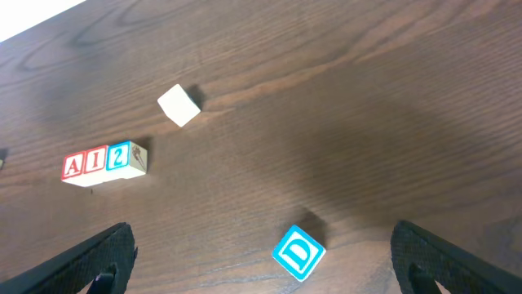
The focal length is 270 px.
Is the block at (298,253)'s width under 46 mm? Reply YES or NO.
YES

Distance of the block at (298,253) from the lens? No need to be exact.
199 mm

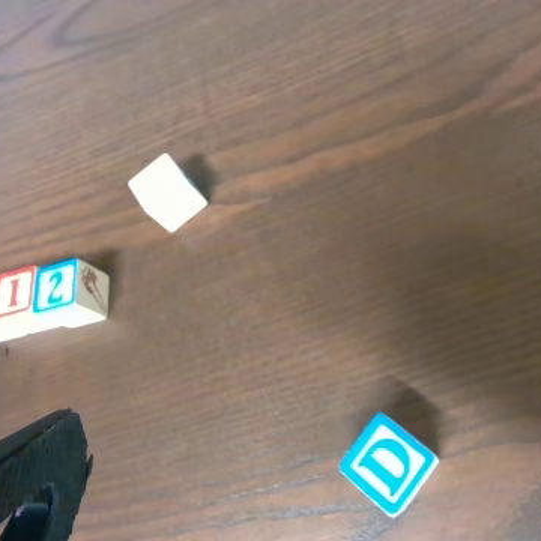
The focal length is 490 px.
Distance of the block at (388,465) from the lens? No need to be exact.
199 mm

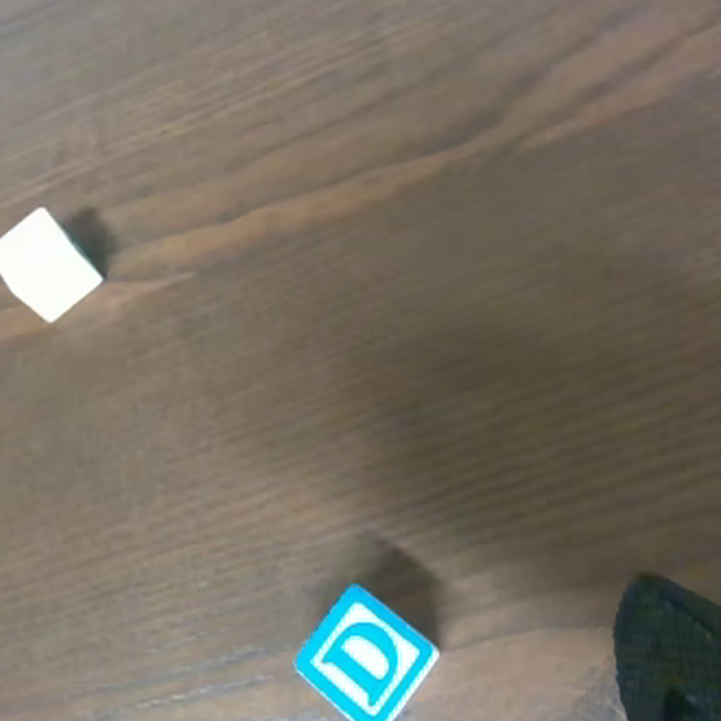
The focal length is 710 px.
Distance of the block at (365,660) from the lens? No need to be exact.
199 mm

